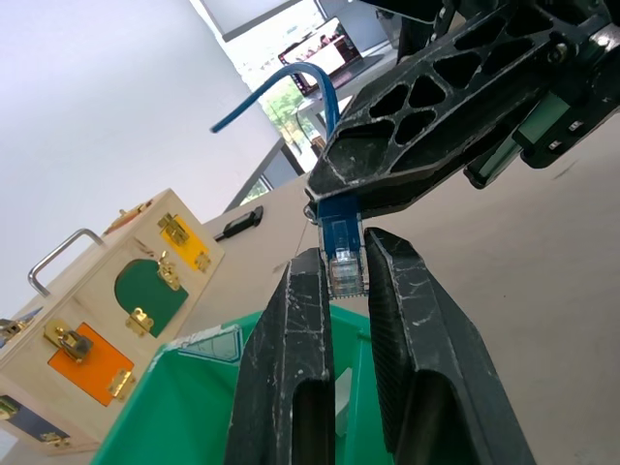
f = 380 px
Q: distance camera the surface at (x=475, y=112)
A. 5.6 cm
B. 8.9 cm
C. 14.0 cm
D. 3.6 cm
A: B. 8.9 cm
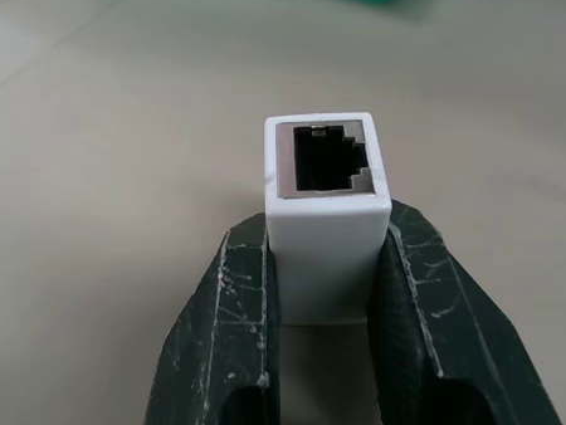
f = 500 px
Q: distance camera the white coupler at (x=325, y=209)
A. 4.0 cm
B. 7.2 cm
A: B. 7.2 cm
